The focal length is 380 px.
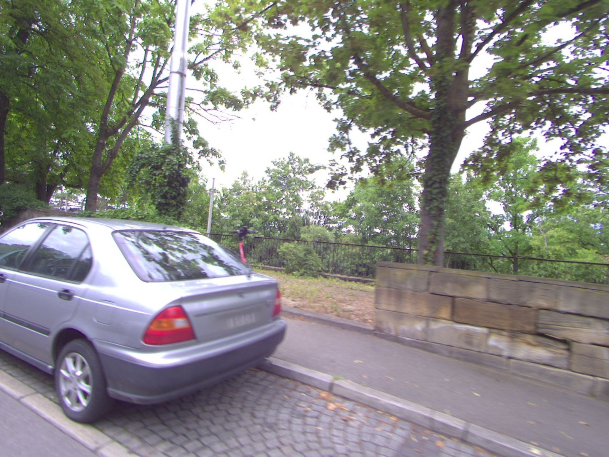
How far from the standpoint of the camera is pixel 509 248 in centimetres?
2944

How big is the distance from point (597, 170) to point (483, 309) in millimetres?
6360

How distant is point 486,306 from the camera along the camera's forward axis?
4.26 metres

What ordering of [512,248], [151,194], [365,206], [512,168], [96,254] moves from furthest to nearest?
[512,248]
[365,206]
[512,168]
[151,194]
[96,254]

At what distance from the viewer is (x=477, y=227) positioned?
24.4 m

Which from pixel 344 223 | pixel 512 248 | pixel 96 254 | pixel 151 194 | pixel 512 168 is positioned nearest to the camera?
pixel 96 254

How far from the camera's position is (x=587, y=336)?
3792 mm

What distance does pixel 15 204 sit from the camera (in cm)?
1094

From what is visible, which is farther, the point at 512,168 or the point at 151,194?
the point at 512,168

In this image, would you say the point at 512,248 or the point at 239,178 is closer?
the point at 512,248

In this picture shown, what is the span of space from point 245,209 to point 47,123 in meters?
22.9

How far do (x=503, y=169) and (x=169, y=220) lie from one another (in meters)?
7.69

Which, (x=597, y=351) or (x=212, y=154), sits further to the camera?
(x=212, y=154)

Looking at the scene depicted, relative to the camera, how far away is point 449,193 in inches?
218

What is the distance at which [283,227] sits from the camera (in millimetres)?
37084

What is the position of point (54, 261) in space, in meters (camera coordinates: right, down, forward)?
(-2.60, 0.33, 3.90)

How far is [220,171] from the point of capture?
39.9ft

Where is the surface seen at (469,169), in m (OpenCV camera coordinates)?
(4.05, -1.39, 9.25)

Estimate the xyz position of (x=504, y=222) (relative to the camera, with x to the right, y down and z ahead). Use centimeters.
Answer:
(1548, -43, 2910)

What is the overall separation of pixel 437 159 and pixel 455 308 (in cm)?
216

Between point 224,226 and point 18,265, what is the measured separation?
33.8m

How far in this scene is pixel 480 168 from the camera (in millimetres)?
8844

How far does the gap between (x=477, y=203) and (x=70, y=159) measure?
21.7 meters
